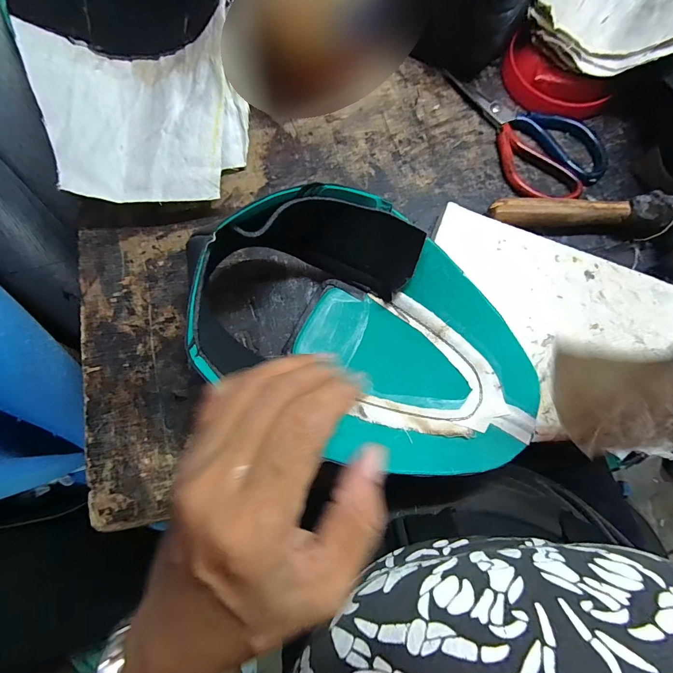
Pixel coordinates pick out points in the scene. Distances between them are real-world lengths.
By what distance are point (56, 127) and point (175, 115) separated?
0.104m

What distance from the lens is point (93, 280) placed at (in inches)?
12.54

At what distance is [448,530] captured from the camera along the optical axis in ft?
0.894

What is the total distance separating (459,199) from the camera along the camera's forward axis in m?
0.348

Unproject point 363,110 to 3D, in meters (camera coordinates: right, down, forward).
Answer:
(0.028, -0.241, 0.372)

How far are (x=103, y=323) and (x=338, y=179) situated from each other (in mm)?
257

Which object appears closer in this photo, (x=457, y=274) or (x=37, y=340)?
(x=457, y=274)

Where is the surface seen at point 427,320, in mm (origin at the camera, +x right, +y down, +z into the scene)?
(72, -13, 278)

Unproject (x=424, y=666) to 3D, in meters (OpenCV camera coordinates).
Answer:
(0.036, 0.136, 0.144)

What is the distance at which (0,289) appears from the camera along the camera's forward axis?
31.5 cm

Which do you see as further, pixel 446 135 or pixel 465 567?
pixel 446 135

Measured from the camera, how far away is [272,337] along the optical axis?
1.017 feet

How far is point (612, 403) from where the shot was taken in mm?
243

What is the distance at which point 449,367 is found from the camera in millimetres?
268

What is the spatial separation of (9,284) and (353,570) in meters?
0.500

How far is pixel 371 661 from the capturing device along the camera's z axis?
0.150 meters

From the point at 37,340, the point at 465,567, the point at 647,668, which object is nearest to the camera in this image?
the point at 647,668

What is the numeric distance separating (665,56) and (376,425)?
0.410 metres

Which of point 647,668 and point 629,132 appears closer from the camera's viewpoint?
point 647,668

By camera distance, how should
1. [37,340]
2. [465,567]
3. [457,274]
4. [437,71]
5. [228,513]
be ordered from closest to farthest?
[228,513], [465,567], [457,274], [37,340], [437,71]

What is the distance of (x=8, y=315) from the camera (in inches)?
12.39

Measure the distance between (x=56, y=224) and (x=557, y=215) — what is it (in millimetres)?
550

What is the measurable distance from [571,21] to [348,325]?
391 millimetres
